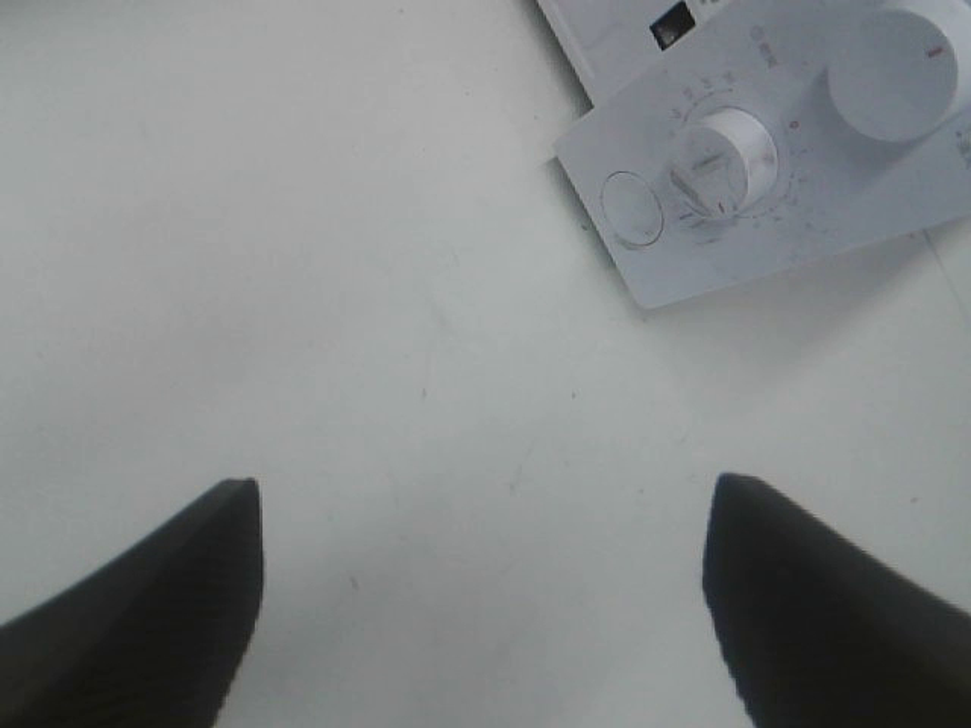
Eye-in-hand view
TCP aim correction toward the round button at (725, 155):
Right 8.8 centimetres, up 3.6 centimetres.
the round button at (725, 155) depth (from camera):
26.7 centimetres.
